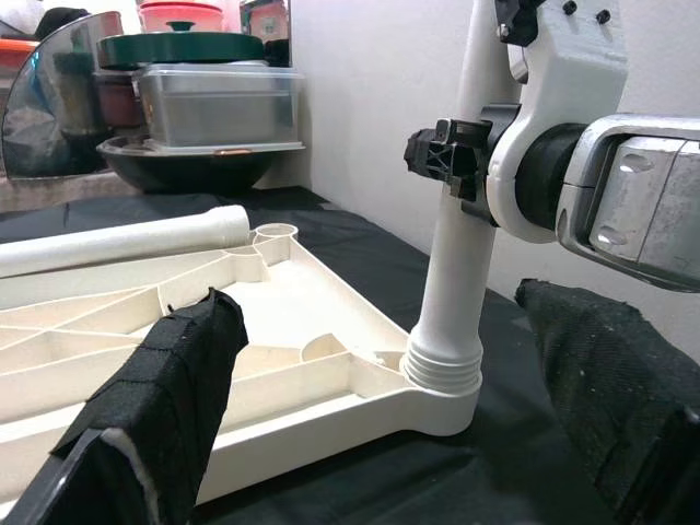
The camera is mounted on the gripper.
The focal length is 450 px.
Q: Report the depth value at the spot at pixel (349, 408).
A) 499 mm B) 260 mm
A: B
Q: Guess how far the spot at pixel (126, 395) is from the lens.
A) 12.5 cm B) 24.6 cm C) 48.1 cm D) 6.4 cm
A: D
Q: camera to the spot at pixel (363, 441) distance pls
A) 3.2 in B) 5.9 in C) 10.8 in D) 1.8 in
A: C
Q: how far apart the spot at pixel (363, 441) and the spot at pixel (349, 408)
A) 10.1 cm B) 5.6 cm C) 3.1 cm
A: C
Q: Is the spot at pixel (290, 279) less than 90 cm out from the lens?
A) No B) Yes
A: B
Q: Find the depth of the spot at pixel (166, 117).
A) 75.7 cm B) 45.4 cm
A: A
